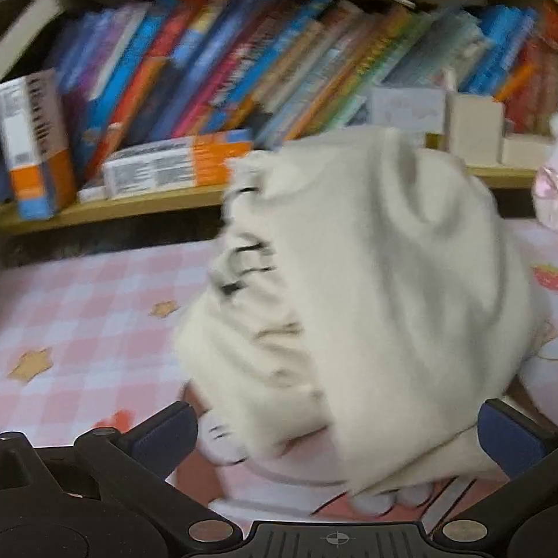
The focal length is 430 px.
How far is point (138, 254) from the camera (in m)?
0.362
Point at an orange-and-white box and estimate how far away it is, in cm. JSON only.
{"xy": [29, 120], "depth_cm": 29.4}
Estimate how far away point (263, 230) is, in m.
0.207
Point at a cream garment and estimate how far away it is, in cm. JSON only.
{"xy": [371, 298], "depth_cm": 17.6}
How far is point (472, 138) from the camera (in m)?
0.411
